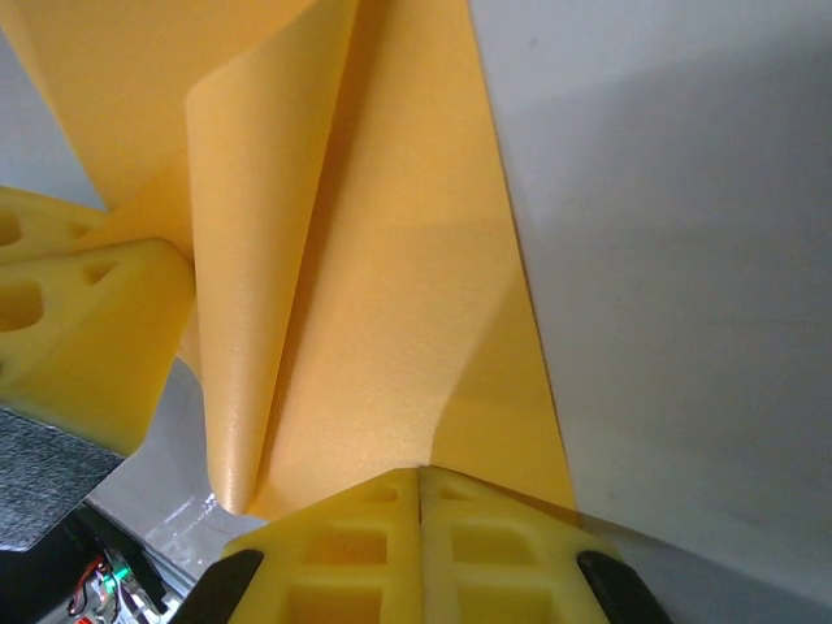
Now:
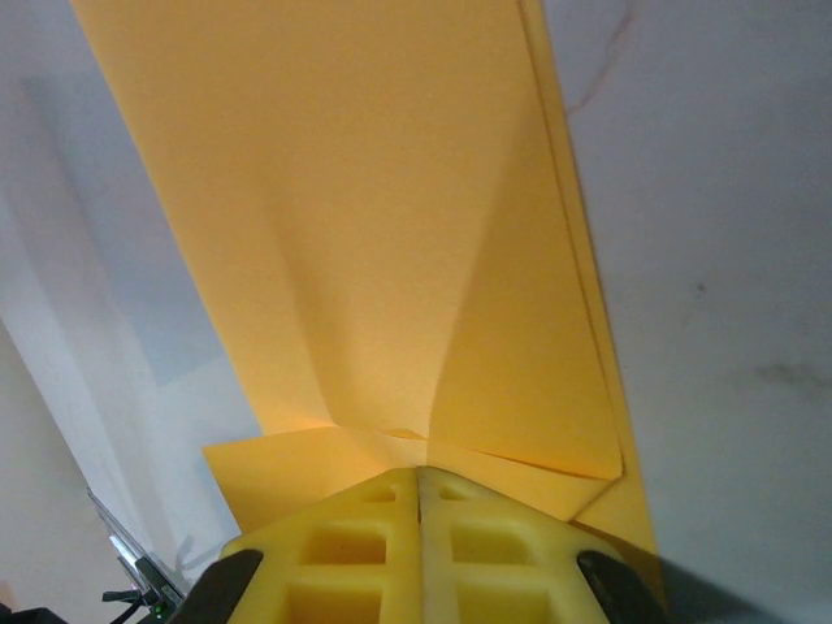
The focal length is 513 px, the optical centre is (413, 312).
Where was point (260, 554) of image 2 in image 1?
on the gripper
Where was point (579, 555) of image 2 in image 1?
on the gripper
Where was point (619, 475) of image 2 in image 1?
moved
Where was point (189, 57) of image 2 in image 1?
out of view
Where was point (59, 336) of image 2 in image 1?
out of view
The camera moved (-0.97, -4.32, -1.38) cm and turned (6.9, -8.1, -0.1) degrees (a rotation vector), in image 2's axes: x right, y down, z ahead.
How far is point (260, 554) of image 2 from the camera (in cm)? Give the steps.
Match in image 1: it moves with the camera, so can't triangulate
Depth by eye ≈ 6.3 cm
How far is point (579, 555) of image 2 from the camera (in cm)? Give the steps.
Match in image 1: it moves with the camera, so can't triangulate
Depth by eye ≈ 6.2 cm
